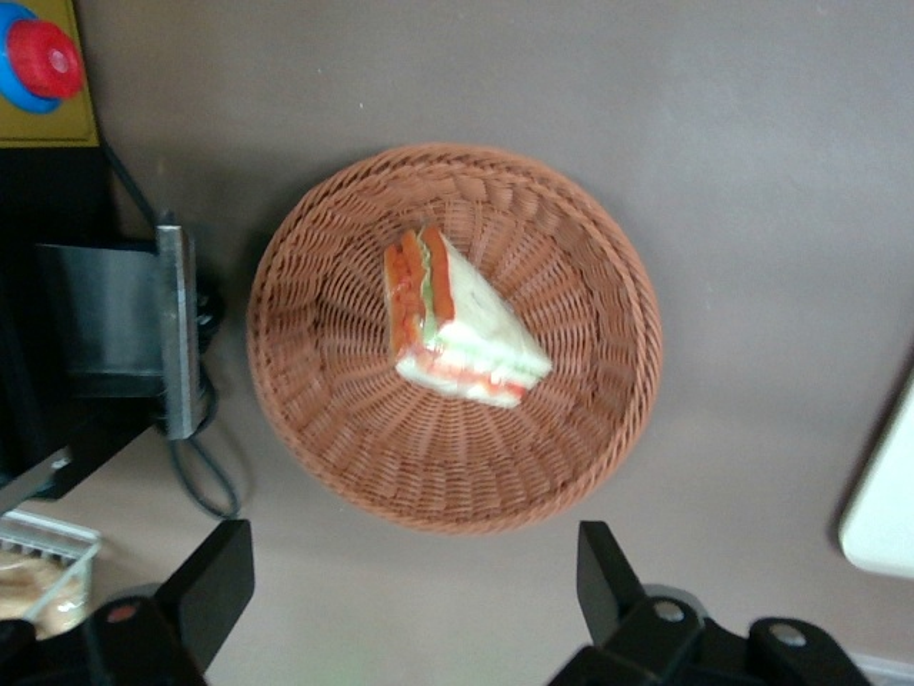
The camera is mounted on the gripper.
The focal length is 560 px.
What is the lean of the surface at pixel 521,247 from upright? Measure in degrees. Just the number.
84
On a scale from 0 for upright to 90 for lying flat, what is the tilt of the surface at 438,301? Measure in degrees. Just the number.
23
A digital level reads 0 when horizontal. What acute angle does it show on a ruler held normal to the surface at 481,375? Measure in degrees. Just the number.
43
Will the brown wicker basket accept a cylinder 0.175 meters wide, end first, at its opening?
yes
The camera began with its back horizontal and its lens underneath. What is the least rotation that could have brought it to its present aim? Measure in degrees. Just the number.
21
